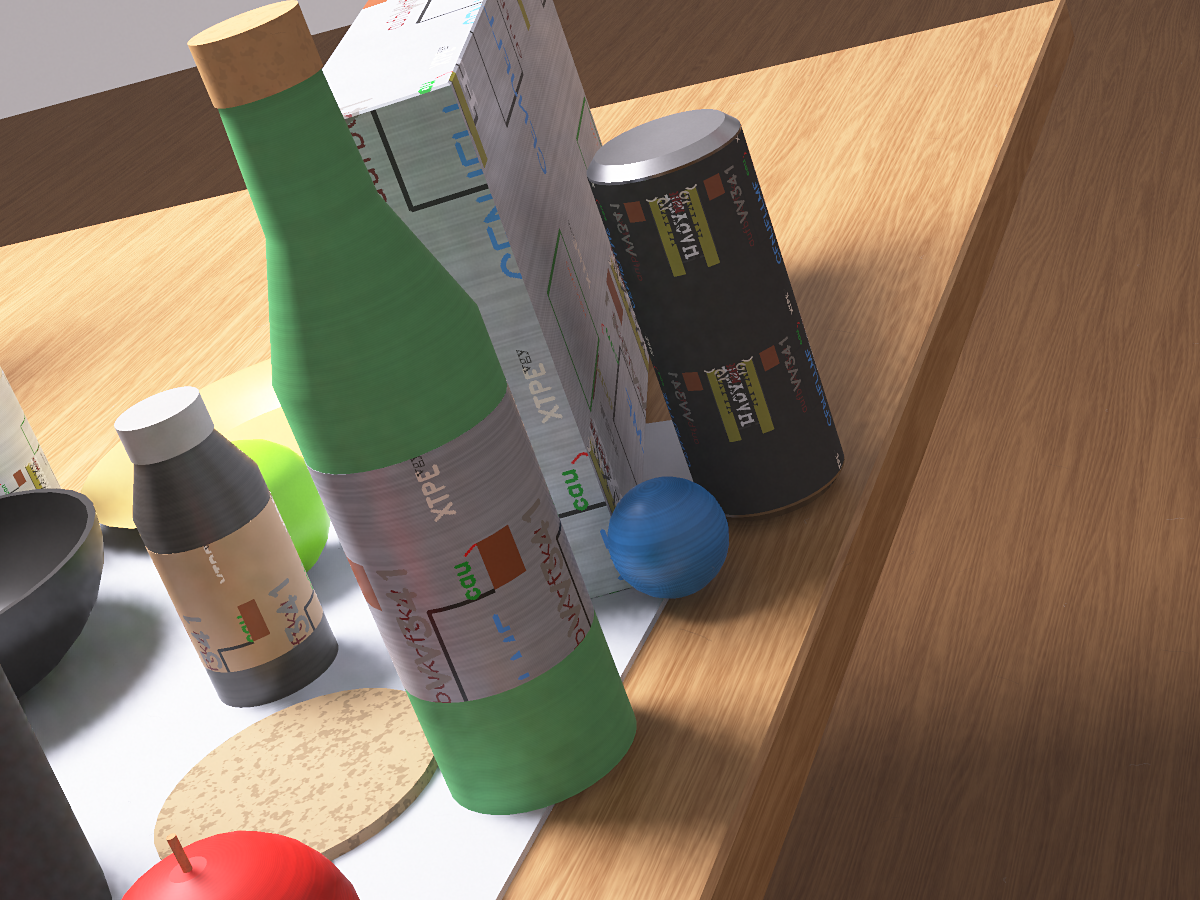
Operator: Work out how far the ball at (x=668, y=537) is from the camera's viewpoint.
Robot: Roughly 24.7 inches.
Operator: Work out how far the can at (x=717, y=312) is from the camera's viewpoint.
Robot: Roughly 25.3 inches.
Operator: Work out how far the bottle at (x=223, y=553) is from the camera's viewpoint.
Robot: Roughly 25.8 inches.
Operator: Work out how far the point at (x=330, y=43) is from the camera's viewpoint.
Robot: Roughly 216.6 inches.
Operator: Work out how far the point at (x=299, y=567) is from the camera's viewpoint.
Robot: Roughly 26.8 inches.
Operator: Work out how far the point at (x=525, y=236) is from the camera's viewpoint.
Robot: Roughly 25.4 inches.
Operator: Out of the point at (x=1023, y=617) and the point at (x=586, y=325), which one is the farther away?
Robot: The point at (x=1023, y=617).
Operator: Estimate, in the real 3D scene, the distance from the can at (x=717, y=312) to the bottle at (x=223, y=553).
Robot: Roughly 7.2 inches.
